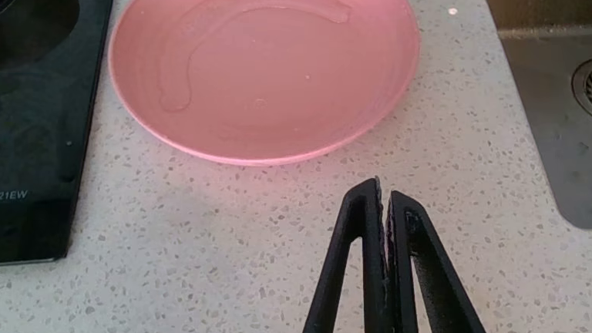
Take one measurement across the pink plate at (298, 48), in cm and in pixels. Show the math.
Real size ≈ 20.4 cm
Opposite edges: (108, 69), (419, 36)
Apparent size = √((419 − 108)² + (69 − 36)²) = 313 px
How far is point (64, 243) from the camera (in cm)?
28.9
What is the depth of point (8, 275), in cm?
28.4
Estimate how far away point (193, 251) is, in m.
0.291
